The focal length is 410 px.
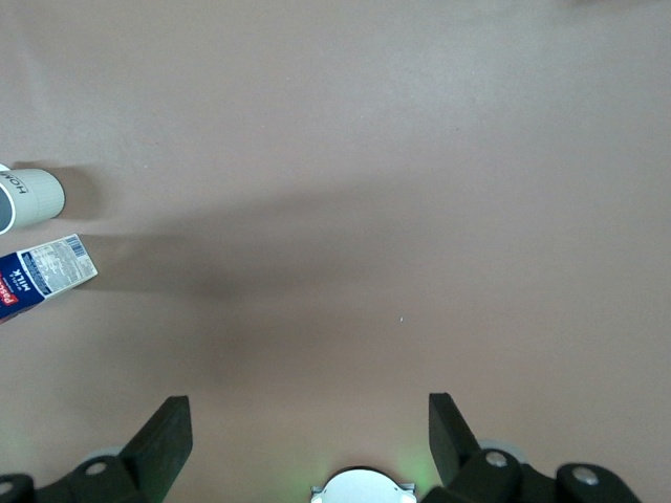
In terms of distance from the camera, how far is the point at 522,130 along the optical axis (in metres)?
0.527

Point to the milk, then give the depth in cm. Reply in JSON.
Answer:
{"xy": [42, 275], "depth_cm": 54.1}

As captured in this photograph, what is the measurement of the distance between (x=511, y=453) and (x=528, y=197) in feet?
1.392

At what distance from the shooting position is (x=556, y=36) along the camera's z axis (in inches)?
19.41

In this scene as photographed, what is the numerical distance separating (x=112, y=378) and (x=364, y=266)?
0.492 m

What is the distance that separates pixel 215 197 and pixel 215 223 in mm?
40

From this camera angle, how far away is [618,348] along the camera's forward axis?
0.598 metres

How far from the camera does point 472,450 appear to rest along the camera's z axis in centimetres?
11.3

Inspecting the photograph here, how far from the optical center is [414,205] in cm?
57.0

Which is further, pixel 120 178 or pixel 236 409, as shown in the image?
pixel 236 409

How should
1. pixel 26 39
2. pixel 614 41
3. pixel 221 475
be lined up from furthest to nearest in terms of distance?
pixel 221 475
pixel 26 39
pixel 614 41

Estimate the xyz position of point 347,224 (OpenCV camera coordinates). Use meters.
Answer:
(0.014, -0.041, 0.588)

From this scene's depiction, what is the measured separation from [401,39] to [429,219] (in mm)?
238

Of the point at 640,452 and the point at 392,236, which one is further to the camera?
the point at 640,452

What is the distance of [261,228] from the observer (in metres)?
0.603

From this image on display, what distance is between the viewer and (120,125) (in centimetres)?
58.1

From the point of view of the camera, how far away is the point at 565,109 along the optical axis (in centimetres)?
51.5

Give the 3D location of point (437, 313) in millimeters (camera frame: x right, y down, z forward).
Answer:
(150, 92, 612)
